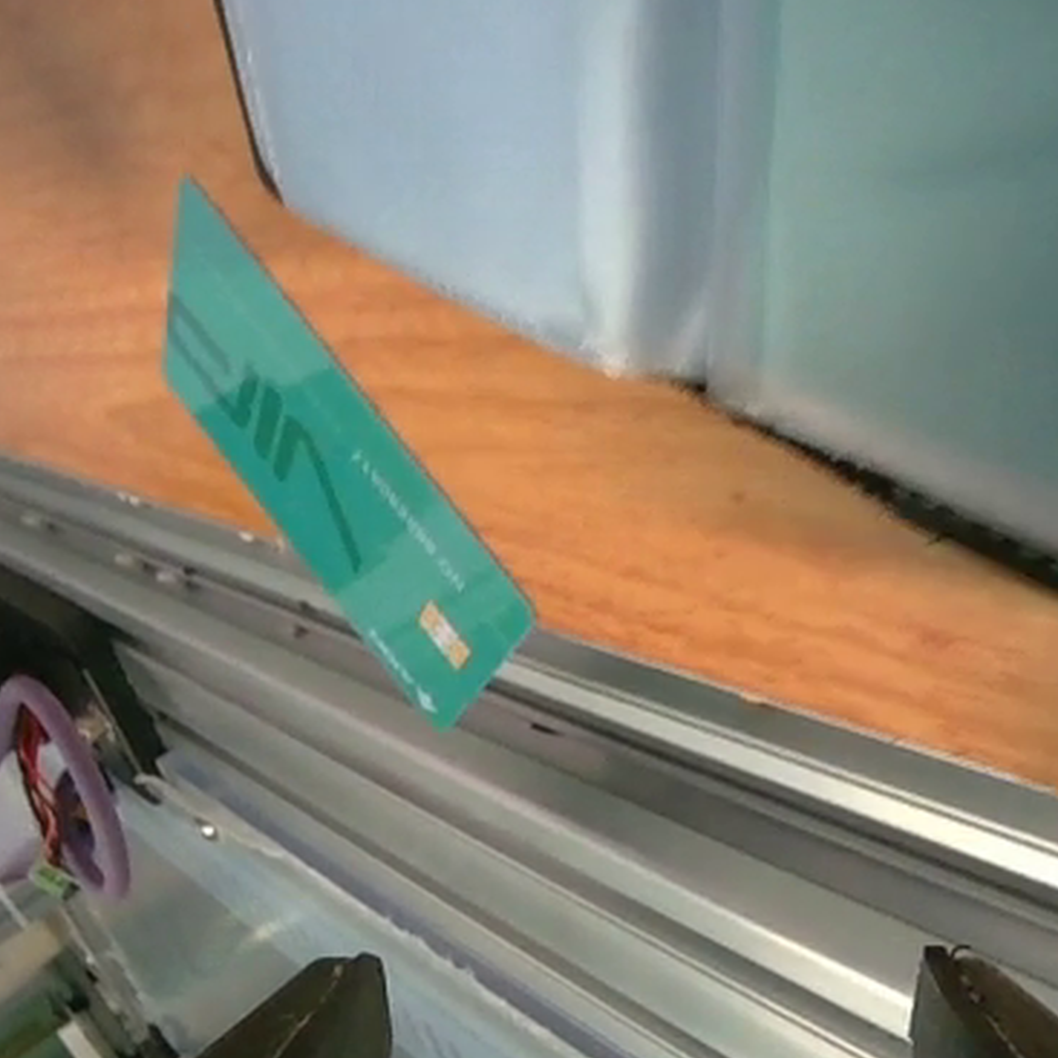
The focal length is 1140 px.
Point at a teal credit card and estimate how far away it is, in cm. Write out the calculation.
Pixel: (289, 419)
Opposite edges: (172, 275), (491, 676)
Size in pixels = sqrt((491 - 172)^2 + (676 - 275)^2) = 512 px
Actual size: about 8.6 cm
Depth = focal length * actual size / size in pixels = 1140 * 8.6 / 512 = 19.1 cm
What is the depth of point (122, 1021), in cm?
123.7
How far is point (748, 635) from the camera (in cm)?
13.0
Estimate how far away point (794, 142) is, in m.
0.081
